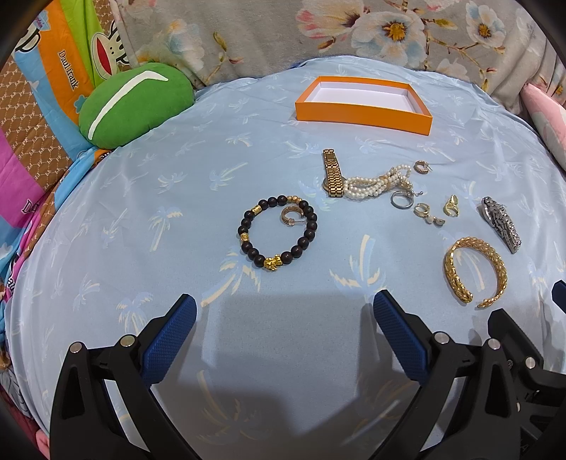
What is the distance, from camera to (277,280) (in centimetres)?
13.7

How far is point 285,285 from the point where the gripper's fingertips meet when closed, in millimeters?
4

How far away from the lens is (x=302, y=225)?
0.165 m

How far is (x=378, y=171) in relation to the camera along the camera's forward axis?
0.645 ft

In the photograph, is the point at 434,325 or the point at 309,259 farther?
the point at 309,259

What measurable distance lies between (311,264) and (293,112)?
291 mm

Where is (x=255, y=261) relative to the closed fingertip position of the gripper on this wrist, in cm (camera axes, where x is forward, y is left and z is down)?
(1.3, 1.8, -1.4)

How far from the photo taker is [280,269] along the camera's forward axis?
0.465 ft

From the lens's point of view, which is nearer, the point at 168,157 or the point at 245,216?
the point at 245,216

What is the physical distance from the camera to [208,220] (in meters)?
0.182

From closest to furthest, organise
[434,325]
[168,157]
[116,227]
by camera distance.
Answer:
[434,325]
[116,227]
[168,157]

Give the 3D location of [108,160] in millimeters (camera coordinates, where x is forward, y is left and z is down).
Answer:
(370, 412, -164)

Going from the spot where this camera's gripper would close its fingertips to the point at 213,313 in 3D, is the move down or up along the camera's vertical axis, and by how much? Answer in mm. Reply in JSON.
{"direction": "down", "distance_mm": 18}

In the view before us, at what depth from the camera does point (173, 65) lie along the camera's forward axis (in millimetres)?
476

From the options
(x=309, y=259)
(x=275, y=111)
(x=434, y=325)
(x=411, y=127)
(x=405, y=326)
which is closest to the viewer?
(x=405, y=326)

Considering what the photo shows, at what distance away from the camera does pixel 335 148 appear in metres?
0.234

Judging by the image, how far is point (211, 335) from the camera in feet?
0.383

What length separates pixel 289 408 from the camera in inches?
3.31

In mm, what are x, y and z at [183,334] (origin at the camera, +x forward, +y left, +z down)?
(94, 51, 53)

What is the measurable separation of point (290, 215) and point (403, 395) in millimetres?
150

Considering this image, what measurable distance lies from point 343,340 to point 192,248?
130 mm

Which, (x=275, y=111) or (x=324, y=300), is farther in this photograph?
(x=275, y=111)

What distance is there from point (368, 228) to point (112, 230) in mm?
267

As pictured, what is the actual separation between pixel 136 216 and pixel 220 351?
0.182 meters

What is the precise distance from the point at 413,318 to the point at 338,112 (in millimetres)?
285

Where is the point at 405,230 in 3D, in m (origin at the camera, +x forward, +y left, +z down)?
(0.147, -0.093, 0.000)

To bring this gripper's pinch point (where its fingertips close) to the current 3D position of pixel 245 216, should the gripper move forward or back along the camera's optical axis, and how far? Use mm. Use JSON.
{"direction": "forward", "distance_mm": 41}
